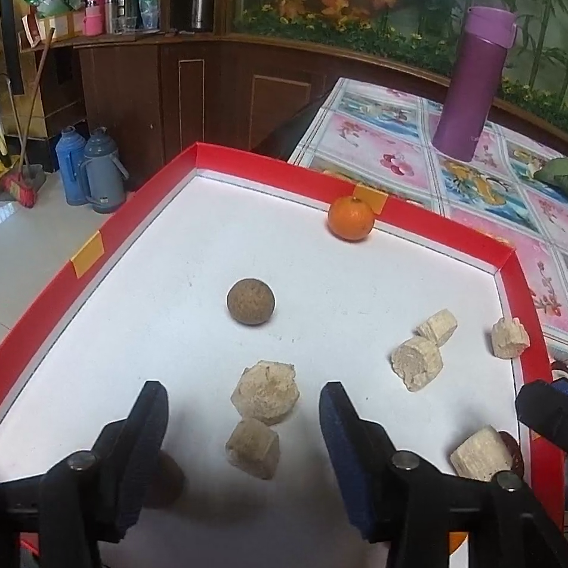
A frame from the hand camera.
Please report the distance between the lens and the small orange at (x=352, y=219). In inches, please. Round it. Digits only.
9
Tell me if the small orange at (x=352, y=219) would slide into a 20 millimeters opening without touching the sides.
no
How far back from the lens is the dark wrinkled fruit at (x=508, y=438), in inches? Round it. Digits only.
5
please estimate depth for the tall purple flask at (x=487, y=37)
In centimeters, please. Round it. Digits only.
29
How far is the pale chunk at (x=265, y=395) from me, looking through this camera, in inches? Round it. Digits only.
6
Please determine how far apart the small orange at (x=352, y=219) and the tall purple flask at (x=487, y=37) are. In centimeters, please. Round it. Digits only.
35
